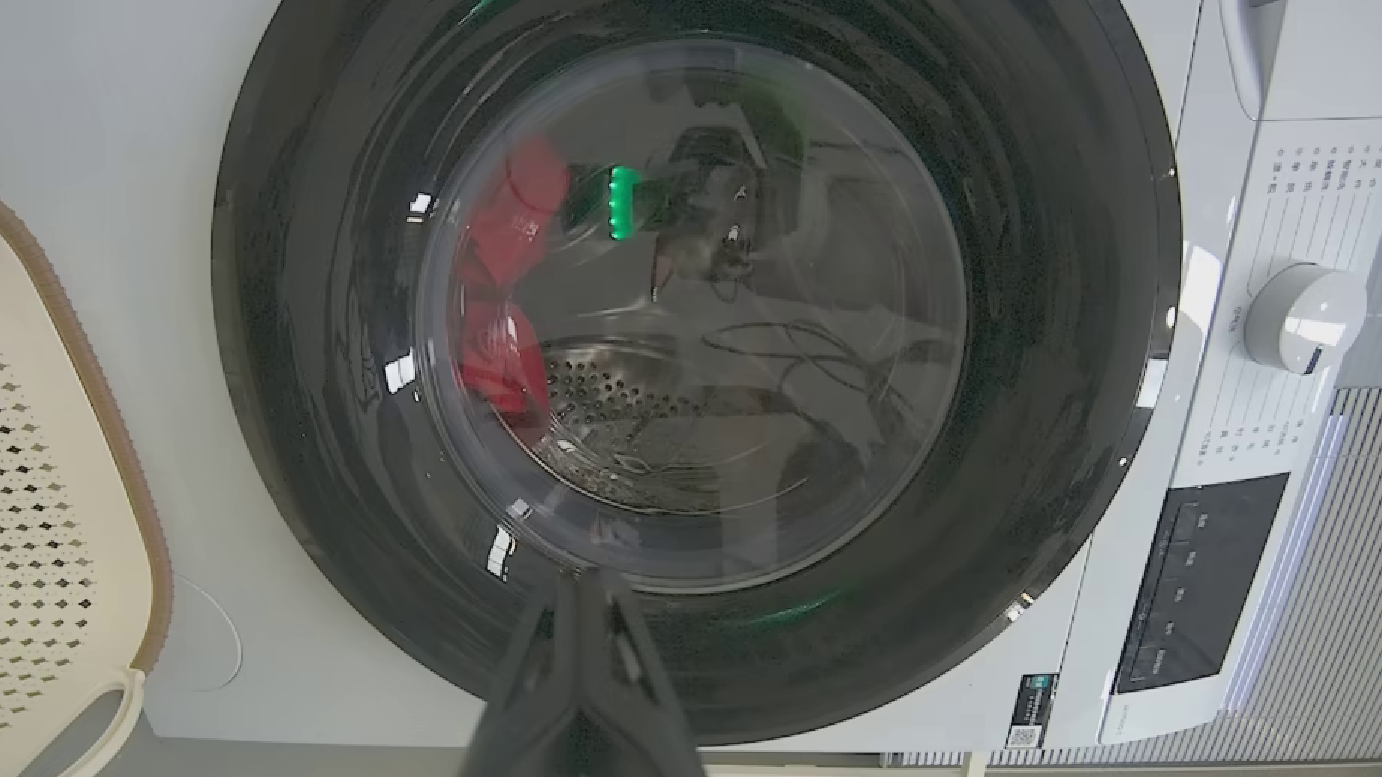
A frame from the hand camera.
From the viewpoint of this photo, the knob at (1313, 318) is 333 millimetres away.
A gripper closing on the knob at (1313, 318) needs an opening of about 47 millimetres.
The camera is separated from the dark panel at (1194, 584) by 406 millimetres.
